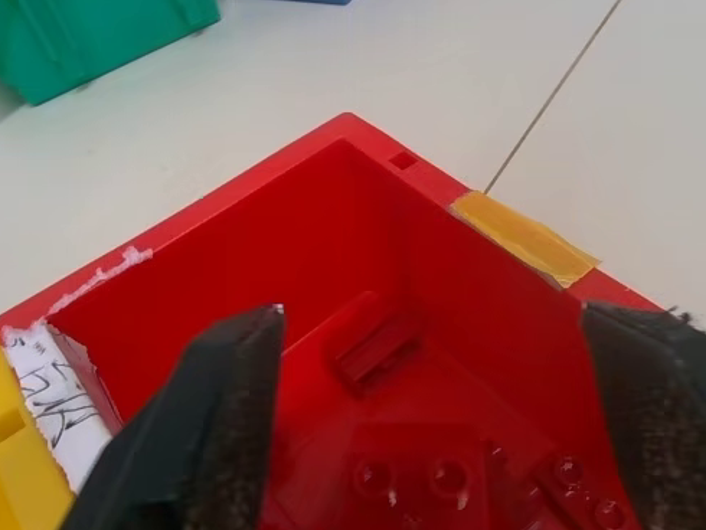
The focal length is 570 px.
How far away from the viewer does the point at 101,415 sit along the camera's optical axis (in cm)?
12.5

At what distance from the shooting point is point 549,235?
13.5 centimetres

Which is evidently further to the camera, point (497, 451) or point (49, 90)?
point (49, 90)

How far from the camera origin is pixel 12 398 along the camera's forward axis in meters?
0.131

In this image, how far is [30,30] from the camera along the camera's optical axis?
0.337 metres

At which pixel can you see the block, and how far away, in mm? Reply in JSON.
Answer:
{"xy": [409, 500], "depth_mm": 124}

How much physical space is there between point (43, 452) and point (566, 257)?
0.398 feet

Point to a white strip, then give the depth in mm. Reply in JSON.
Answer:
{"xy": [49, 389], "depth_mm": 130}

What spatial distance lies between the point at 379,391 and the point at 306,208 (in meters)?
0.065

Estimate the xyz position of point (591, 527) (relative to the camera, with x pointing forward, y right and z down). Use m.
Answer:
(0.144, 0.063, 0.069)

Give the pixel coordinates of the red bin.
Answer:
(216, 275)

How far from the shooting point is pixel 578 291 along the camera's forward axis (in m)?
0.124

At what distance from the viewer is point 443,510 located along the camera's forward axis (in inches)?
4.79

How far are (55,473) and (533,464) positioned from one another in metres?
0.123

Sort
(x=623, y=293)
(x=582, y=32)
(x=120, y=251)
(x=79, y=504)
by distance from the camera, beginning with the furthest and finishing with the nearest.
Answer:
(x=582, y=32), (x=120, y=251), (x=623, y=293), (x=79, y=504)

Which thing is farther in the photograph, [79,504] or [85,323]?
[85,323]

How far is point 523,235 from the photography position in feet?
0.449

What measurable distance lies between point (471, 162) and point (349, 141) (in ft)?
0.352

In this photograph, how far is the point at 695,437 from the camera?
2.54 inches

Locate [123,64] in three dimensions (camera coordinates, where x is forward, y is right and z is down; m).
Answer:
(0.382, -0.151, -0.133)
